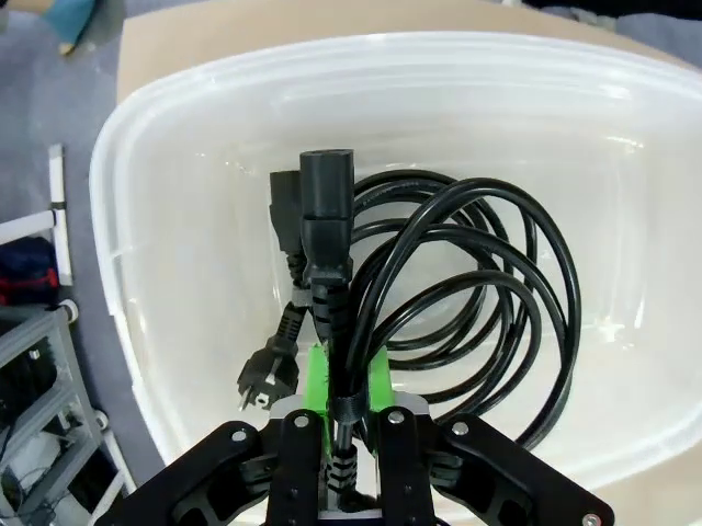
What depth does the camera see point (x=520, y=503) at in cm? Digits only. -> 8
Next, the distance between point (x=149, y=195) and point (x=620, y=155). Give it in cm. Digits only. -> 28
Relative to point (x=653, y=91), how far back does point (x=117, y=39) sit in cm? Digits only. -> 85
From the camera, how far is point (x=293, y=123) in cm? Digits only. -> 20
Next: depth of point (x=620, y=155) minus depth of point (x=149, y=195). Give it in cm. Digits only. -> 6
